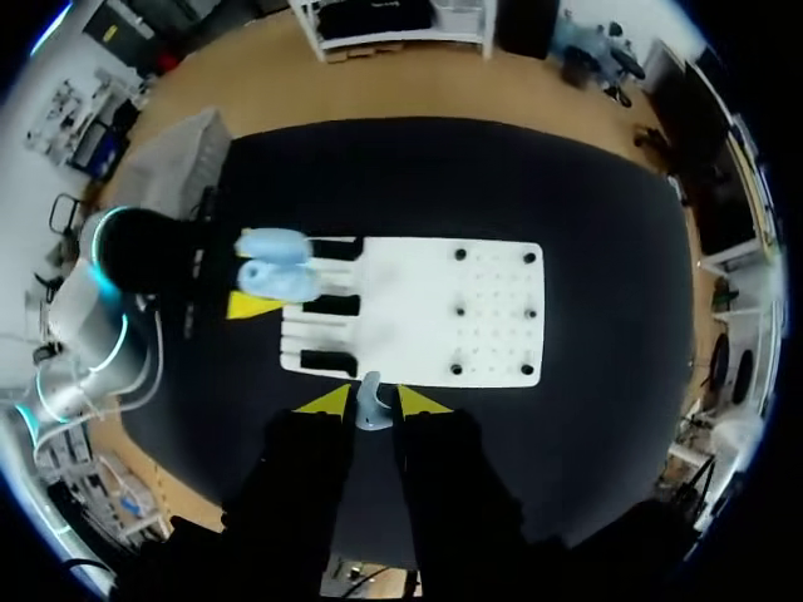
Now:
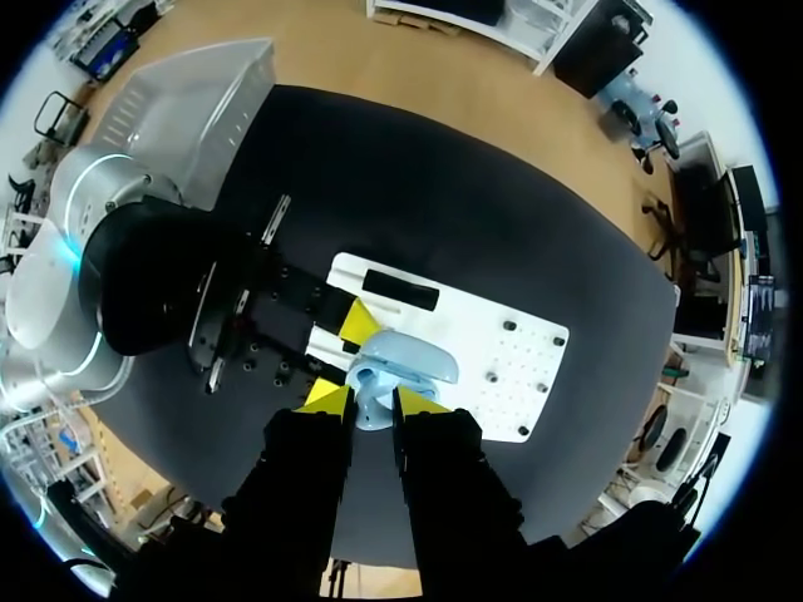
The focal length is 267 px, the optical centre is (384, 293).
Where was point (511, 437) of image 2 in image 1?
[515, 380]
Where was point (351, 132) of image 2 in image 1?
[289, 152]
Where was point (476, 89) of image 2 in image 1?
[435, 92]
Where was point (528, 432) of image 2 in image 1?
[535, 370]
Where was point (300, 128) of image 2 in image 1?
[253, 164]
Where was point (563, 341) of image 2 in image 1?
[535, 257]
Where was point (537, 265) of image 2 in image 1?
[475, 194]
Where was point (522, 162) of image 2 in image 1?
[435, 118]
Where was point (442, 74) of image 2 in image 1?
[400, 89]
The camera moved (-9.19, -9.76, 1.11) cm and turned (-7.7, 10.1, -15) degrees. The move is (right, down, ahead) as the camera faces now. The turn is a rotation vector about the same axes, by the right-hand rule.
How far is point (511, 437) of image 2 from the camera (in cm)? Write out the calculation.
In image 1: (515, 380)
Lens distortion: too large to triangulate
Estimated depth: about 27.5 cm
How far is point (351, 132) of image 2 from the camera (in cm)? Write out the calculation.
In image 1: (289, 152)
Lens distortion: too large to triangulate
Estimated depth: about 26.6 cm
